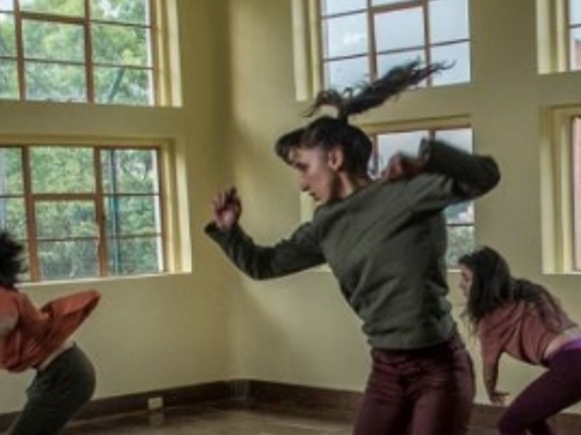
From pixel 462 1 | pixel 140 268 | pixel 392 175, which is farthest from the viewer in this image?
pixel 140 268

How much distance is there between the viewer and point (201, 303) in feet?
21.2

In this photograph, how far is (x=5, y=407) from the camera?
19.2 ft

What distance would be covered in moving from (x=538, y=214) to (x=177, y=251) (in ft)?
7.95

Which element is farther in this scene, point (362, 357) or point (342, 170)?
point (362, 357)

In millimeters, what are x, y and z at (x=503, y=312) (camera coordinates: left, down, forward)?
(-817, 359, 3897)

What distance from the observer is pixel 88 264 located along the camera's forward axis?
20.4ft

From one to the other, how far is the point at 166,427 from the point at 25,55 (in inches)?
83.9

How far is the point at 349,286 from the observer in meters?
2.66

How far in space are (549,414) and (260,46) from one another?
3.36 metres

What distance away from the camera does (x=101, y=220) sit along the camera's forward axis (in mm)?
6257

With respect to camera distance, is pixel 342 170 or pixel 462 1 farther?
pixel 462 1

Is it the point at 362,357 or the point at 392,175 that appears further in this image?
the point at 362,357

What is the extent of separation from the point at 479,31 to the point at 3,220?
2.73m

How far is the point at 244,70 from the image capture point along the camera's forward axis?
6349 mm

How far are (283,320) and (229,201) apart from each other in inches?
137

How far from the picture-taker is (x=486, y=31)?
5047 mm

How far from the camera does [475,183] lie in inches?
96.3

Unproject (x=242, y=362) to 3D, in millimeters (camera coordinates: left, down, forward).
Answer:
(235, 865, 6511)

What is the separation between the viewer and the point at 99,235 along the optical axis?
6249mm

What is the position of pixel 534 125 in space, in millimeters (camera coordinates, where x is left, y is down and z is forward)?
(-1169, -440, 4862)

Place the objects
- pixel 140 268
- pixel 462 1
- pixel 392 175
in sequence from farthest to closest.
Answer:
pixel 140 268 > pixel 462 1 > pixel 392 175

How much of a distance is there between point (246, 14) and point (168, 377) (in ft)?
7.07
